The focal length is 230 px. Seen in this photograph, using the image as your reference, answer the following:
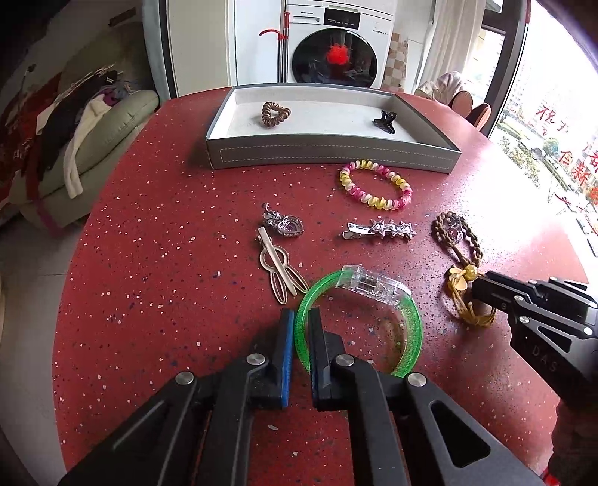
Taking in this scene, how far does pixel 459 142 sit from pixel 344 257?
374 millimetres

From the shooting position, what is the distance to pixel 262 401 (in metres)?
0.06

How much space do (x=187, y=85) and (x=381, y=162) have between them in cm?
104.6

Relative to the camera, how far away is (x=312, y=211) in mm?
185

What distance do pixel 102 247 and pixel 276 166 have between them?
0.19 metres

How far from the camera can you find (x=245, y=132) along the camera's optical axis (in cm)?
25.1

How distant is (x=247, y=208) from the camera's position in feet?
0.60

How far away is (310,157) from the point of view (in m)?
0.21

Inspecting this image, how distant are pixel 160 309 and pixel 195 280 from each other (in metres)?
0.03

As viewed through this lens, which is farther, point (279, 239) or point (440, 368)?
point (279, 239)

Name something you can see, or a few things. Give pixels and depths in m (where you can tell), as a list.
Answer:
- star hair clip (381, 230): 0.166 m
- heart pendant (284, 224): 0.168 m
- green bangle (411, 329)
- grey tray (329, 153): 0.212 m
- brown coil tie (275, 114)
- gold hairpin (279, 267): 0.151 m

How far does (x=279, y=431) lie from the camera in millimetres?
97

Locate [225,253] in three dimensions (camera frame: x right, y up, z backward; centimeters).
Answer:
(-5.4, 0.1, -15.8)

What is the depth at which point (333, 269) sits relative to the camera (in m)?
0.16

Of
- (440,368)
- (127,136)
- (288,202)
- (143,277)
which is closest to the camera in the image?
(440,368)

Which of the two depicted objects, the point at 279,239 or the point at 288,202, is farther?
the point at 288,202

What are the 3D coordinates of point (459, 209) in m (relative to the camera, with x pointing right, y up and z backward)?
(0.171, 0.050, -0.204)

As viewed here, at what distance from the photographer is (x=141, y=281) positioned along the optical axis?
14.3cm
